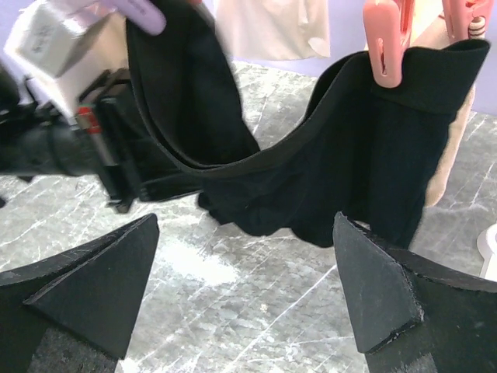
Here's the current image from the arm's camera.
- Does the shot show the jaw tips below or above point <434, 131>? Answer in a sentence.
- The jaw tips appear below point <434, 131> in the shot.
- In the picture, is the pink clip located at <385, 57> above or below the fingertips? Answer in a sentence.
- In the picture, the pink clip located at <385, 57> is above the fingertips.
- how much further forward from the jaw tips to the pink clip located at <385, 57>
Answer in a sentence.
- The remaining forward travel before the fingers are even with the pink clip located at <385, 57> is 9 cm.
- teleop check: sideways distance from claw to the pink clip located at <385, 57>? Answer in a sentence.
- The lateral shift required before the jaws line up with the pink clip located at <385, 57> is 8 cm right.
